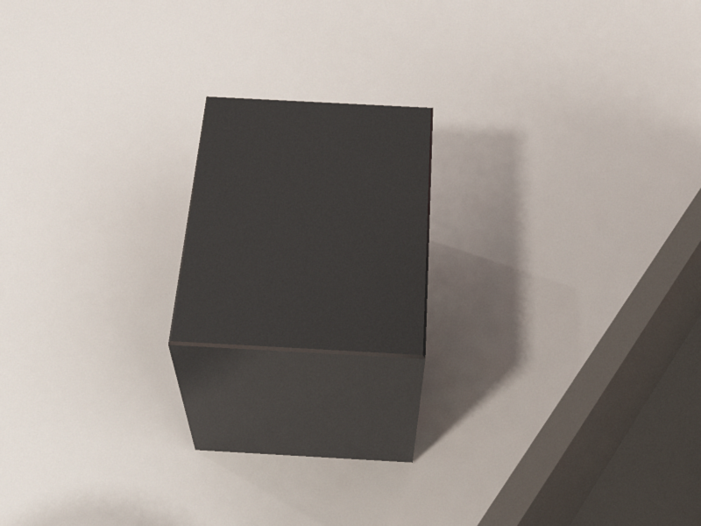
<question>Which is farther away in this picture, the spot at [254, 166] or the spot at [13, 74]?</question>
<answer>spot at [13, 74]</answer>
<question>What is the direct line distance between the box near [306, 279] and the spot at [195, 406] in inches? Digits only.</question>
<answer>2.3</answer>
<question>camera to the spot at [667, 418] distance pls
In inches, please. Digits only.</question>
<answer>16.4</answer>
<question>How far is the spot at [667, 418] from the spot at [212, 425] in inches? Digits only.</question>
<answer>6.0</answer>
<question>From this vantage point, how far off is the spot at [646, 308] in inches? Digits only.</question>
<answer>9.7</answer>
